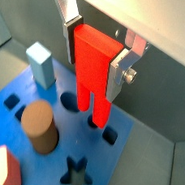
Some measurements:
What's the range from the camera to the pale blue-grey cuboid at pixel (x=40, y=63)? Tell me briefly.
21.0 cm, roughly.
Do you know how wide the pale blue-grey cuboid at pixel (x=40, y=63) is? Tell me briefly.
Probably around 4.2 cm.
